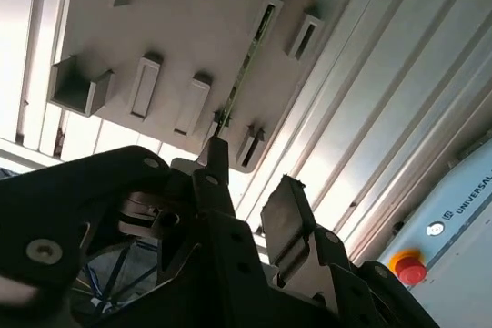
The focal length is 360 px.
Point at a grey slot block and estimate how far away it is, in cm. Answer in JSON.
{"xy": [80, 95], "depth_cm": 32.4}
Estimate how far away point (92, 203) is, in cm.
8.9
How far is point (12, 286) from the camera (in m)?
0.063
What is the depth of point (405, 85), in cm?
32.9
